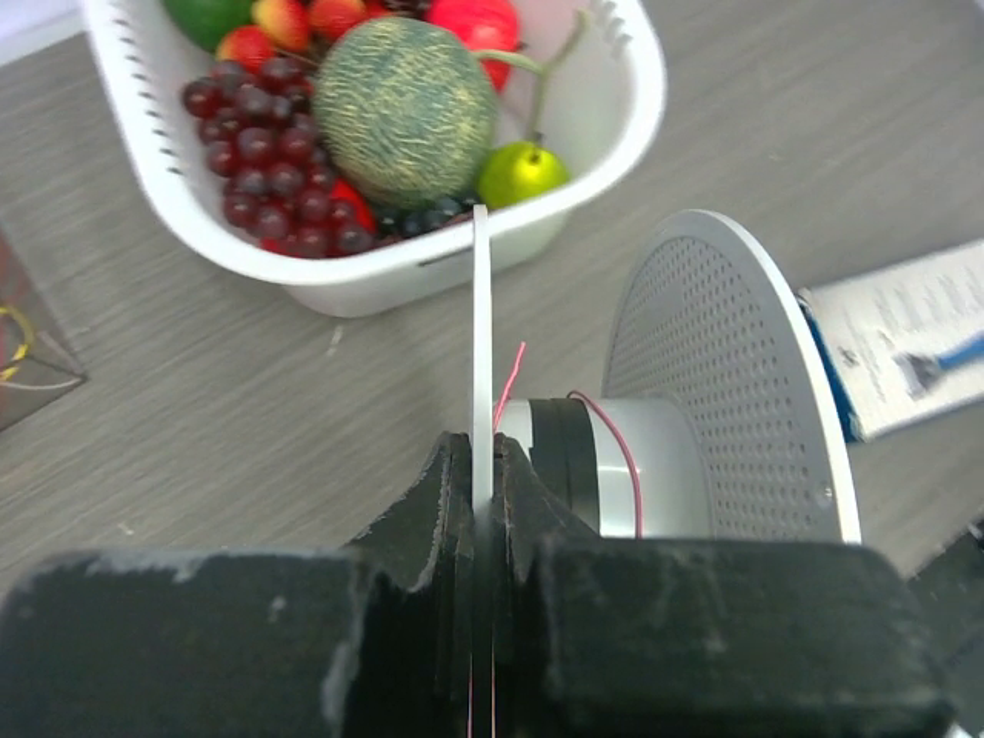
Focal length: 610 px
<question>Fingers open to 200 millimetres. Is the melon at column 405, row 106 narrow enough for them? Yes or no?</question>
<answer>yes</answer>
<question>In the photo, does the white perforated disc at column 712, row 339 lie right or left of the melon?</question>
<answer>right</answer>
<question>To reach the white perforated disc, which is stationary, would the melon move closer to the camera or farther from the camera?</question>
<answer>closer</answer>
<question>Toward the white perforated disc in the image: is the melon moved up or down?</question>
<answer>down</answer>
